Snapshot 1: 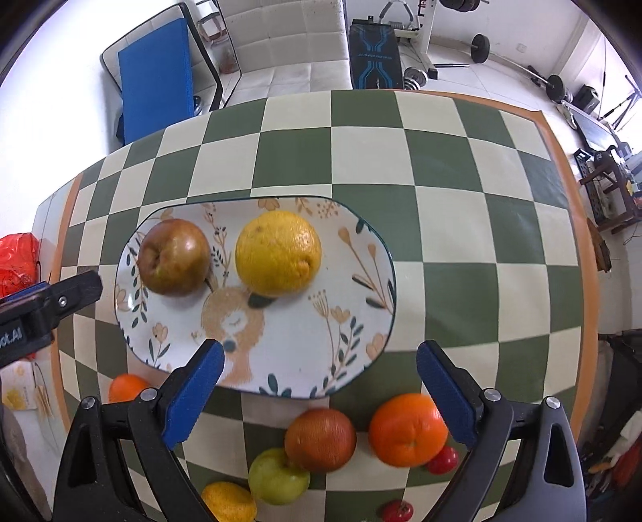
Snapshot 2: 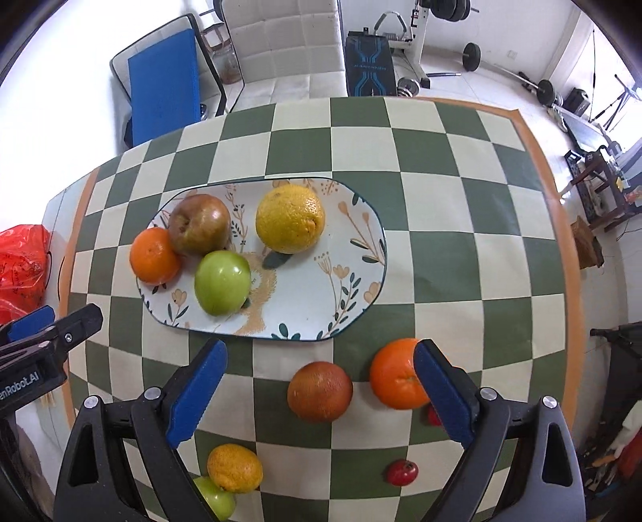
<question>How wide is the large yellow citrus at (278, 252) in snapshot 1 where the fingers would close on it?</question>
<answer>2.3 inches</answer>
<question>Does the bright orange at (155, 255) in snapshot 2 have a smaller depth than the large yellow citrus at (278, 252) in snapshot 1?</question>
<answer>No</answer>
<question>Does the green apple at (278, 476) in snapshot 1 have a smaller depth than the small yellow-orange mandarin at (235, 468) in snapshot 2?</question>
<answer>Yes</answer>
